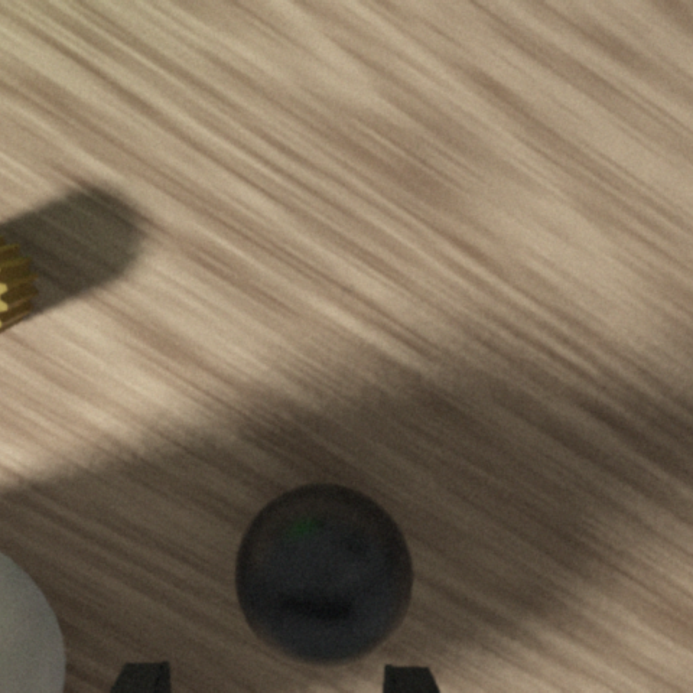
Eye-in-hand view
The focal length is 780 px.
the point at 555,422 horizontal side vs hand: right
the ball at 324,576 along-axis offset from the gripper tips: 20 mm
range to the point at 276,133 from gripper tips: 123 mm
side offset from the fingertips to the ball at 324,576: 10 mm to the right
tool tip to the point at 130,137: 127 mm
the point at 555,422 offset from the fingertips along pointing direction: 64 mm
